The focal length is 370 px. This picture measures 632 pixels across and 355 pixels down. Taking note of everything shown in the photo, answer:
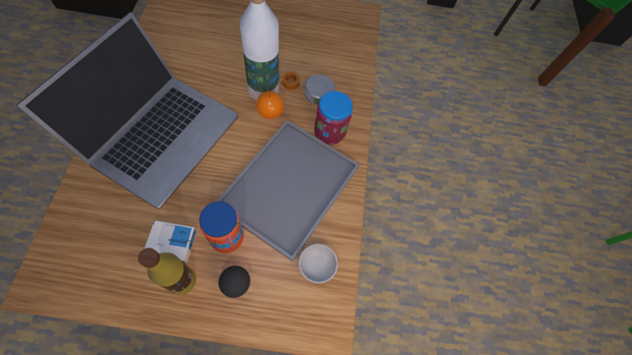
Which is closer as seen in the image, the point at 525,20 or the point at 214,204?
the point at 214,204

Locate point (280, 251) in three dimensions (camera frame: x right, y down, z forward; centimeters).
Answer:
(-8.1, 16.9, 83.2)

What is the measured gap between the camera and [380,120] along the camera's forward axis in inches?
73.96

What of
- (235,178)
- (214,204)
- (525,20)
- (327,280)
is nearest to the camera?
(214,204)

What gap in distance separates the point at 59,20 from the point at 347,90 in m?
1.84

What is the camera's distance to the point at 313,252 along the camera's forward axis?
33.22 inches

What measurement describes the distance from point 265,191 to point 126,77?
17.43 inches

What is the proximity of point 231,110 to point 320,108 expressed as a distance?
262 millimetres

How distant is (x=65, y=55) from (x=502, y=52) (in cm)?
241.6

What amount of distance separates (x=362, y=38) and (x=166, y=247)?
2.752 ft

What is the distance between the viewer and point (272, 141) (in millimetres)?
956

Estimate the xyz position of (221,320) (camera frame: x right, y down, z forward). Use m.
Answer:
(-0.200, 0.304, 0.773)

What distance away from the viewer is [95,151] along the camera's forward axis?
88.8 centimetres

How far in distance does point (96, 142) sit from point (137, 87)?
0.17m

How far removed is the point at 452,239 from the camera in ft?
5.37

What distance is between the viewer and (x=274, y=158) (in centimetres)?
94.4

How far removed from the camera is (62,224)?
2.719 ft

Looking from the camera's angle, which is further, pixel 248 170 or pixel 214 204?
pixel 248 170

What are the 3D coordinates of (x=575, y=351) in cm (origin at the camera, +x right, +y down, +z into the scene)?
(104.7, 70.0, 148.0)

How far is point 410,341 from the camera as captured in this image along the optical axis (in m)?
1.44

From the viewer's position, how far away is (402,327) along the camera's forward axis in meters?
1.46

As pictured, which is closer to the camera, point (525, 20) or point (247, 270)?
point (247, 270)

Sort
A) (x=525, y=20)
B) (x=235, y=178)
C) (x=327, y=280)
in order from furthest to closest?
(x=525, y=20)
(x=235, y=178)
(x=327, y=280)
